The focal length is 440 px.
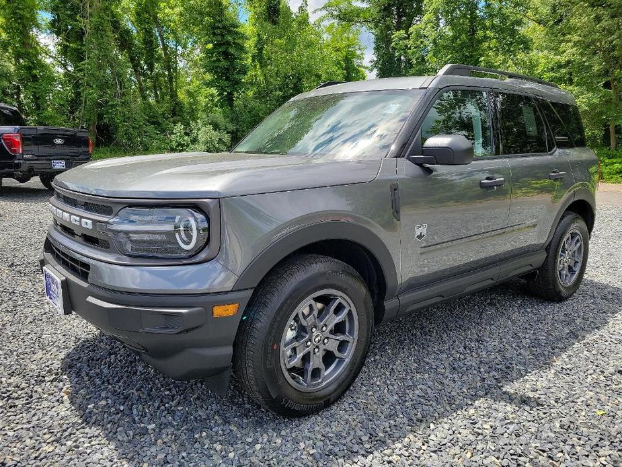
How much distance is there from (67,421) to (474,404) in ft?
7.03

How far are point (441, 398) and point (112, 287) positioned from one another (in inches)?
72.1

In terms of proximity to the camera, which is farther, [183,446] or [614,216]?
[614,216]

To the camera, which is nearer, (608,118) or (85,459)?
(85,459)

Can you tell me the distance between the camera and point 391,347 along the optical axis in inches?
122

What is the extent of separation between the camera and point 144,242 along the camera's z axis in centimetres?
192

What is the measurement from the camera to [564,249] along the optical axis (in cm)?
405

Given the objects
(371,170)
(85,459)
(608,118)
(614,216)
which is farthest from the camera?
(608,118)

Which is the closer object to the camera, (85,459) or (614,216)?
(85,459)

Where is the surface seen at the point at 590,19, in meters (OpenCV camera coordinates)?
(10.02, -7.67, 15.84)

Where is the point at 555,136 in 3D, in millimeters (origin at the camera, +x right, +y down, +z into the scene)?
(2166, -854, 3902)

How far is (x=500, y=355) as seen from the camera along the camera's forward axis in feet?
9.88

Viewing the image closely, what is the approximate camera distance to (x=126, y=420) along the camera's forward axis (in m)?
2.25

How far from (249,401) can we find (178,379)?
1.91 feet

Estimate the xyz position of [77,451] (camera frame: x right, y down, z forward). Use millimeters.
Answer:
(-1066, 997, 2014)

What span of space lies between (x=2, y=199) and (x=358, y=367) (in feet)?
30.9

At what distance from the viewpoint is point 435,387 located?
102 inches

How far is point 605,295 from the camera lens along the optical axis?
426 cm

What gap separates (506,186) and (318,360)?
75.3 inches

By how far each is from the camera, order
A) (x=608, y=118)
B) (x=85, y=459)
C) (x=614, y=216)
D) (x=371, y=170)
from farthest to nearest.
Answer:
(x=608, y=118)
(x=614, y=216)
(x=371, y=170)
(x=85, y=459)

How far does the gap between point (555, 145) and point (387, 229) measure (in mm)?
2345

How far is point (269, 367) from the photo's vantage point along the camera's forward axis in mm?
2098

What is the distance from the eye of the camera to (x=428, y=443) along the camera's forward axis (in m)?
2.12
